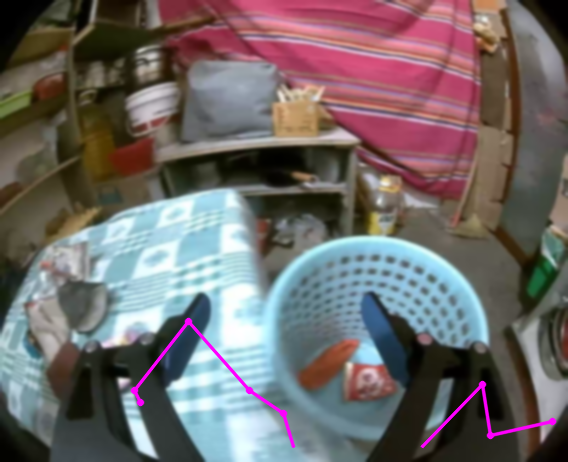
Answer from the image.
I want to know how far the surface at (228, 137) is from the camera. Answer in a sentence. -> Relative to the camera, the surface at (228, 137) sits at a depth of 79.9 centimeters.
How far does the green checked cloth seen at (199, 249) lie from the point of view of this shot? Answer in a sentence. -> The camera is separated from the green checked cloth seen at (199, 249) by 32.7 centimeters.
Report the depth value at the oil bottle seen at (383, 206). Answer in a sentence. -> The depth at the oil bottle seen at (383, 206) is 99.2 centimeters.
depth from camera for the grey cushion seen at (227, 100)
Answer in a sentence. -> From the viewpoint of this photo, the grey cushion seen at (227, 100) is 69.3 centimeters away.
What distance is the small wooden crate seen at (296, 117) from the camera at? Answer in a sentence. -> The depth of the small wooden crate seen at (296, 117) is 67.5 centimeters.
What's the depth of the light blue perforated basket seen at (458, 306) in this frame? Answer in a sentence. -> Relative to the camera, the light blue perforated basket seen at (458, 306) sits at a depth of 19.9 centimeters.
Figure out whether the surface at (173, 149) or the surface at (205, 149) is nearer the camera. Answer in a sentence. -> Of the surface at (205, 149) and the surface at (173, 149), the lower depth value goes to the surface at (205, 149).
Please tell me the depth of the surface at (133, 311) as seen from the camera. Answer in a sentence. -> The camera sees the surface at (133, 311) at a depth of 22.7 centimeters.
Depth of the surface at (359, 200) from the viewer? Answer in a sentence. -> The surface at (359, 200) appears at a camera distance of 109.5 centimeters.
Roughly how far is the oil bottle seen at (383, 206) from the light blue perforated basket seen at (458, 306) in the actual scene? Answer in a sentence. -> The direct distance between the oil bottle seen at (383, 206) and the light blue perforated basket seen at (458, 306) works out to 86.6 centimeters.
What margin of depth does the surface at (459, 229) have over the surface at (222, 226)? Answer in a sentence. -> Depth-wise, the surface at (459, 229) exceeds the surface at (222, 226) by 67.8 centimeters.
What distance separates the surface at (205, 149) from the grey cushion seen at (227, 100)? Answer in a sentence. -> The 3D distance between the surface at (205, 149) and the grey cushion seen at (227, 100) comes to 21.5 centimeters.
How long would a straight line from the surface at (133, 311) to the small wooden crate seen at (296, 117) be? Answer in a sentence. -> The straight-line distance between the surface at (133, 311) and the small wooden crate seen at (296, 117) is 71.4 centimeters.
